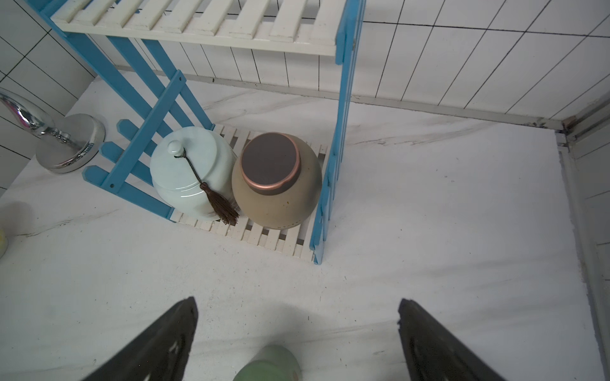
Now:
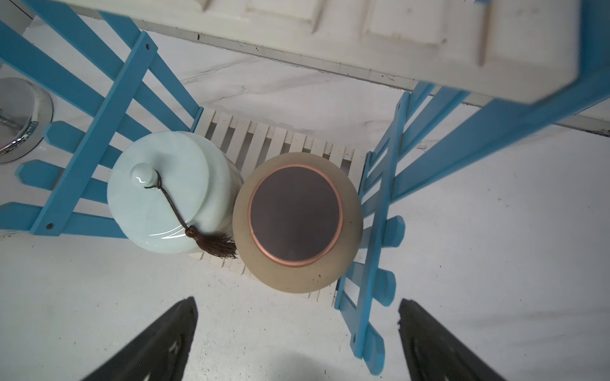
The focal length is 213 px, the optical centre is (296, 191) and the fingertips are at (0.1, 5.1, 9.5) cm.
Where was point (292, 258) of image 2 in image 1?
[266, 182]
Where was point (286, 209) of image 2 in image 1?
[264, 156]
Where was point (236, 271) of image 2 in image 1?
[236, 237]
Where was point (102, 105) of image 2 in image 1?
[150, 113]
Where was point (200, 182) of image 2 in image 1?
[211, 153]
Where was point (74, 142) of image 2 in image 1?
[132, 134]
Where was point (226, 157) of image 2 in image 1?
[229, 146]
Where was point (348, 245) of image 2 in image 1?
[306, 183]
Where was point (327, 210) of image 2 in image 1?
[289, 155]
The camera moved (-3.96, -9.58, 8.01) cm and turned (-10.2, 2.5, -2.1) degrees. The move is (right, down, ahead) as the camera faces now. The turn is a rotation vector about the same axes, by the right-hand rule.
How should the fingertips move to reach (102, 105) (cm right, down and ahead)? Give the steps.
Same point in image 1: (150, 113)
Lens distortion: small, but non-square pixels can throw off triangulation
Depth: about 20.9 cm
Right of the camera: about -19.1 cm
Down from the camera: about -7.8 cm
From the fingertips = (right, down, depth) - fingertips = (-19.1, -7.8, 20.9) - (0.1, 5.1, 9.5) = (-19.2, -12.9, 11.4) cm
Between the fingers? no
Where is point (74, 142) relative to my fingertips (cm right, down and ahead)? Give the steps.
Same point in image 1: (132, 134)
Lens distortion: small
Corrected for the turn = (132, 134) rotated by (10.2, -2.5, 2.1) degrees = (107, 81)
Parallax in y = 81 - 142 = -61 px
Pixels from centre = 81 - 191 = -110 px
Depth = (focal length * move down - pixels from centre * move ahead) / parallax = (213 * (-9.58) - (-110) * 8.01) / (-61) = (-2040.54 - (-881.1)) / (-61) = -1159.44 / (-61) = 19.0 cm
Right of the camera: about -19.8 cm
Down from the camera: about -4.0 cm
From the fingertips = (right, down, depth) - fingertips = (-19.8, -4.0, 19.0) - (0.1, 5.1, 9.5) = (-19.9, -9.1, 9.5) cm
Between the fingers? no
